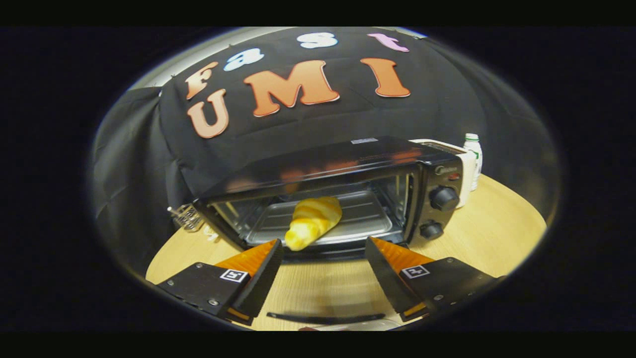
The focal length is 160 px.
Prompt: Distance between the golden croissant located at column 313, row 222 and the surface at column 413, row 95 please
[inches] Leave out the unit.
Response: 30

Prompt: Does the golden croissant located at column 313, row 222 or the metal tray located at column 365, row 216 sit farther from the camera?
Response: metal tray

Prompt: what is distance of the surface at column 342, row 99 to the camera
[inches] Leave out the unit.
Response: 24

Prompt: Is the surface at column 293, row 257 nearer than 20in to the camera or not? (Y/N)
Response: Y.

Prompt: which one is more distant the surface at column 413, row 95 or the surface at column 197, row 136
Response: surface at column 197, row 136

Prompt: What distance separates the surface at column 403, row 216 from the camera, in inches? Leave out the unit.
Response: 8

